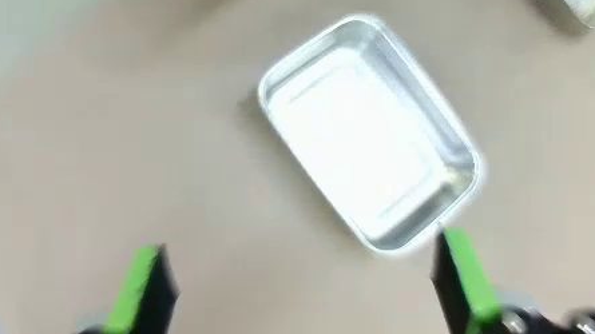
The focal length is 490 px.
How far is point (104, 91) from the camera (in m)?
0.425
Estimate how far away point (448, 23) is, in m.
0.487
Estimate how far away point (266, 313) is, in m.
0.401
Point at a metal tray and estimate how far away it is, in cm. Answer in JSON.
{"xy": [365, 122], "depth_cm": 44.9}
